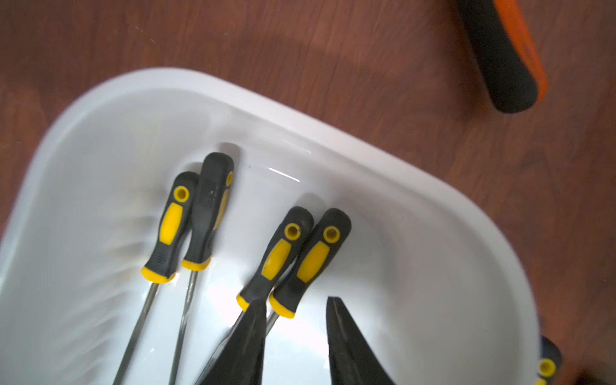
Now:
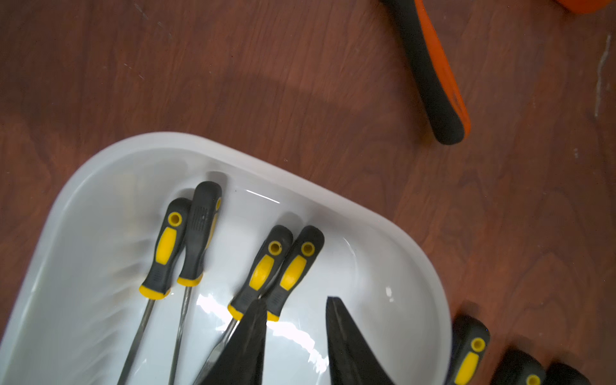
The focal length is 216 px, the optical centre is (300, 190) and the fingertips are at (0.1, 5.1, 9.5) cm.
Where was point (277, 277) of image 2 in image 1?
[294, 266]
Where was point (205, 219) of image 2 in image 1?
[213, 195]
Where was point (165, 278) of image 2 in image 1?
[170, 260]
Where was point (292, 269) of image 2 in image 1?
[312, 258]
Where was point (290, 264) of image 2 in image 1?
[309, 251]
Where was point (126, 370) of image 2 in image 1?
[126, 359]
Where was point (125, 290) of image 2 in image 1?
[126, 271]
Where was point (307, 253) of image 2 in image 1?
[331, 240]
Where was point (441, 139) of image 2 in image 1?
[502, 105]
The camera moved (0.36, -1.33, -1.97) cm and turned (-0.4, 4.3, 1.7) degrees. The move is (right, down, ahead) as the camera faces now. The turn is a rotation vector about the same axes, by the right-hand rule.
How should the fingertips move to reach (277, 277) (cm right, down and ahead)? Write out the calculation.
Match in image 1: (294, 266)
Lens distortion: small, but non-square pixels can throw off triangulation
Depth by eye ≈ 13.3 cm
Right of the camera ≈ -1.4 cm
Down from the camera ≈ 5.0 cm
Offset = (right, down, depth) − fingertips = (-1.4, 5.0, 13.3) − (0.1, 5.1, 9.5) = (-1.5, -0.1, 3.8) cm
Between the fingers? no
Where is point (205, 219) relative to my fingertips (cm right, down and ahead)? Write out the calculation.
Match in image 1: (213, 195)
Lens distortion: small
Without the rotation = (213, 195) rotated by (0.4, -4.3, -1.7) degrees = (194, 197)
Shift in y = 197 − 219 = -22 px
Pixels from centre = 197 − 190 = 7 px
Depth = (focal length × move down − pixels from centre × move ahead) / shift = (216 × (-1.33) − 7 × (-1.97)) / (-22) = (-287.28 − (-13.79)) / (-22) = -273.49 / (-22) = 12.4 cm
Right of the camera = (x − centre x) × depth / focal length = (205 − 300) × 12.4 / 216 = -5.5 cm
Down from the camera = (y − centre y) × depth / focal length = (219 − 190) × 12.4 / 216 = 1.7 cm
Offset = (right, down, depth) − fingertips = (-5.5, 1.7, 12.4) − (0.1, 5.1, 9.5) = (-5.6, -3.4, 2.9) cm
Between the fingers? no
